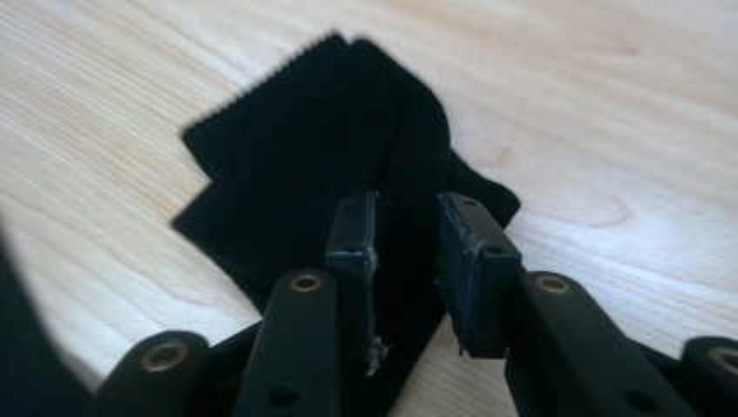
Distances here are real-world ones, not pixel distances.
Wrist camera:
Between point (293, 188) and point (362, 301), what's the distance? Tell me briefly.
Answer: roughly 56 millimetres
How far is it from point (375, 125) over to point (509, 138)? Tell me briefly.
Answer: approx 49 millimetres
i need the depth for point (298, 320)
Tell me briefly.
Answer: That's 61 millimetres.
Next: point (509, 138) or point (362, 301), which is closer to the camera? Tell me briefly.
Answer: The closer one is point (362, 301).
